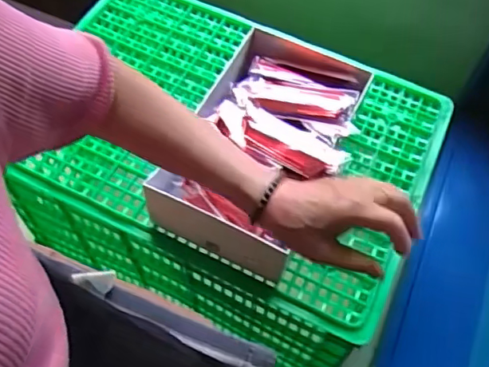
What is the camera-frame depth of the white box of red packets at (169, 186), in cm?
76.3
